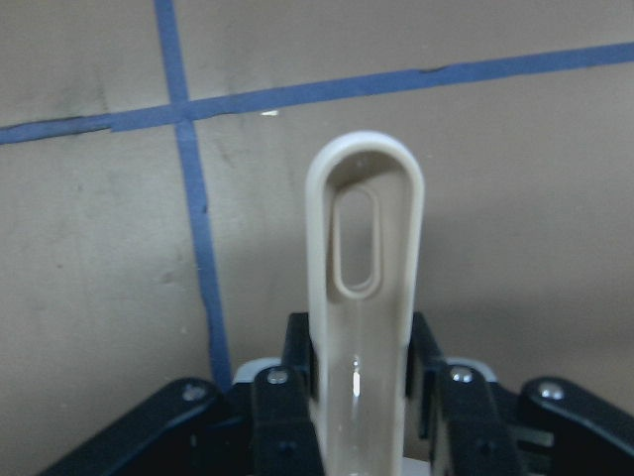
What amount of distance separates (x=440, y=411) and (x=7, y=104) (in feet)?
0.871

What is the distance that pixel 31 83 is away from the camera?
0.803 ft

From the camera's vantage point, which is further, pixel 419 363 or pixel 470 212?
pixel 470 212

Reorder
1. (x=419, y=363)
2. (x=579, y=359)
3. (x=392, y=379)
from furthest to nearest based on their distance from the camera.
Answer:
(x=579, y=359)
(x=392, y=379)
(x=419, y=363)

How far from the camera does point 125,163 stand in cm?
23.8

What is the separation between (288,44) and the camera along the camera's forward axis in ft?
0.773

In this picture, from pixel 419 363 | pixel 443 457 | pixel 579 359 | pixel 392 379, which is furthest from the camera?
pixel 579 359

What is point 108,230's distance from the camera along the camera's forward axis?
237 mm

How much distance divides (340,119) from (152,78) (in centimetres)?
10.1

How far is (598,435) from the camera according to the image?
92 mm

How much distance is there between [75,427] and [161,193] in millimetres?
127

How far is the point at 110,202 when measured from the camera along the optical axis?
0.237 meters

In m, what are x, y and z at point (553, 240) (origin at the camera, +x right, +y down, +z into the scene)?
(0.116, 0.002, 0.229)

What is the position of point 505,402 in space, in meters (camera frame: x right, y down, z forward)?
(0.044, 0.039, 0.109)

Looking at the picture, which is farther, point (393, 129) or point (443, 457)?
point (393, 129)

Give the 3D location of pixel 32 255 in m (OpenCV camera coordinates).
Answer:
(-0.152, 0.010, 0.239)

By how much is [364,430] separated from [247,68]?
180mm

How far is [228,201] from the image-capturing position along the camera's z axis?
0.767 feet

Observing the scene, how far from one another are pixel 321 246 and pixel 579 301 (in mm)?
159

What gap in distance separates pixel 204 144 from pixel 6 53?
4.84 inches

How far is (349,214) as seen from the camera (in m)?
0.230

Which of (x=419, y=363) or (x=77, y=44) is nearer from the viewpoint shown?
(x=419, y=363)

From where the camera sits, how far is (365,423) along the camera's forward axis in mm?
165
